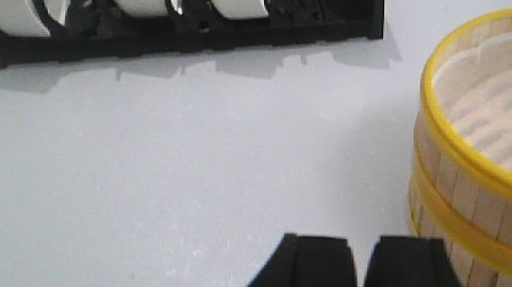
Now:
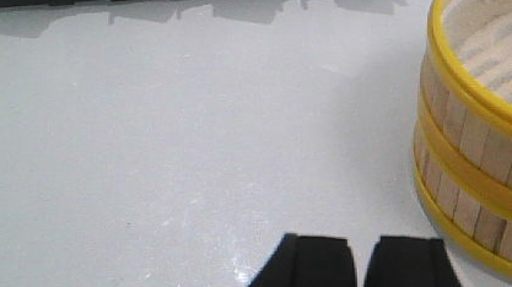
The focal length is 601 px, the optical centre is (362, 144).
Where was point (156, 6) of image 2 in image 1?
[161, 62]
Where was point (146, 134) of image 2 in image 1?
[151, 187]
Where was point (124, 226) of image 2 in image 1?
[128, 279]
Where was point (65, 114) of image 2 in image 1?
[72, 168]
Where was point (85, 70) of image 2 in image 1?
[92, 125]
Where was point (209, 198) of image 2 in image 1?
[211, 250]
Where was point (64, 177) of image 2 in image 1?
[70, 230]
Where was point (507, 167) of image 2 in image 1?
[497, 223]
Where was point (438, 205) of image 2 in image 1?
hidden
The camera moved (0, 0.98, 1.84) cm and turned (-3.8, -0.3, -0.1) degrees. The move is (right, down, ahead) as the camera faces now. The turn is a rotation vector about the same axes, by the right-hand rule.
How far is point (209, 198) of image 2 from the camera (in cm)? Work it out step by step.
Match in image 1: (211, 250)
Lens distortion: small
Without the rotation = (211, 250) rotated by (3.8, 0.3, 0.1) degrees = (216, 209)
Shift in y = 209 - 198 = 11 px
Pixels from centre = 209 - 144 = 65 px
Depth = (focal length * move down - pixels from centre * move ahead) / shift = (601 * 0.98 - 65 * 1.84) / 11 = (588.98 - 119.6) / 11 = 469.38 / 11 = 42.7 cm
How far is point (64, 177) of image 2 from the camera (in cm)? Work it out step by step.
Match in image 1: (70, 230)
Lens distortion: small
Without the rotation = (70, 230) rotated by (3.8, 0.3, 0.1) degrees = (76, 189)
Shift in x = 76 - 64 = 12 px
Pixels from centre = 76 - 362 = -286 px
Depth = (focal length * move right - pixels from centre * move ahead) / shift = (601 * 0 - (-286) * 1.84) / 12 = (0 - (-526.24)) / 12 = 526.24 / 12 = 43.9 cm
